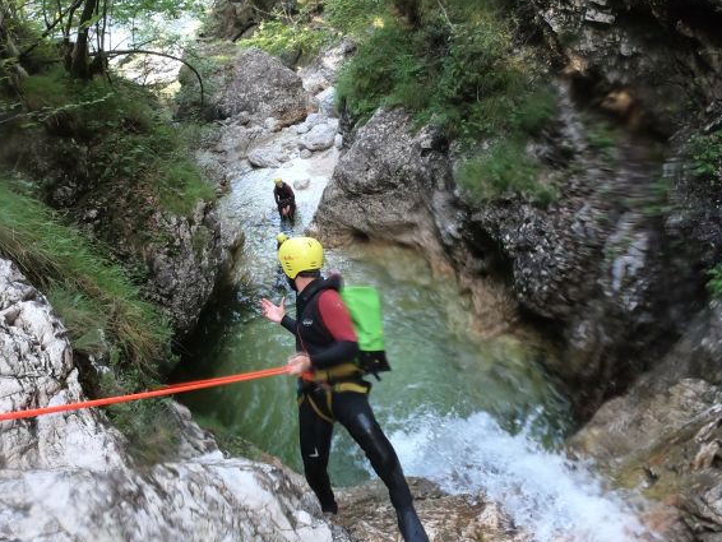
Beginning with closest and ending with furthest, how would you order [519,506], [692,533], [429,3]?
[692,533]
[519,506]
[429,3]

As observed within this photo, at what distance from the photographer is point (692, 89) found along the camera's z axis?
246 inches

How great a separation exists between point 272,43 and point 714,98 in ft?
57.9

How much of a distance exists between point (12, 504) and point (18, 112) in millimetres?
5091

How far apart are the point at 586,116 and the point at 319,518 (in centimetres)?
565

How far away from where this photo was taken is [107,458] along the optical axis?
284 centimetres

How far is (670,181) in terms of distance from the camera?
599 centimetres

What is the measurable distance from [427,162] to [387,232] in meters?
1.37

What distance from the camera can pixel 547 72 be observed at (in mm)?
7456

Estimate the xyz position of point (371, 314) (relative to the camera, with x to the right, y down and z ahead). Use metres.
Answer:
(0.06, 0.29, 3.66)

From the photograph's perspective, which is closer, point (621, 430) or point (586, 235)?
point (621, 430)

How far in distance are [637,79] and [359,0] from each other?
534cm

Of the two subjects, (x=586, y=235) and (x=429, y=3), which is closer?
(x=586, y=235)

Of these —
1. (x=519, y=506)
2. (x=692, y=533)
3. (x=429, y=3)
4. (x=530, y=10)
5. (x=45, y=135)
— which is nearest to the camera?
(x=692, y=533)

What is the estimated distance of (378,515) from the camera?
421 centimetres

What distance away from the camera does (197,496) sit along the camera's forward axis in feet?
9.78

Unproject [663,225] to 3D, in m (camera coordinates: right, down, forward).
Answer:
(2.92, -0.42, 5.79)

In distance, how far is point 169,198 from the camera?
6.61m

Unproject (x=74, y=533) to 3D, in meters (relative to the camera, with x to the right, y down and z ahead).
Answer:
(-1.29, 1.18, 2.34)

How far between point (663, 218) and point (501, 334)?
2221mm

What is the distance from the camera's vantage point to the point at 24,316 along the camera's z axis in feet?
10.3

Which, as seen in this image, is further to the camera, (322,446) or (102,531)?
(322,446)

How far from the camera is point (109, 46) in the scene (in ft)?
26.8
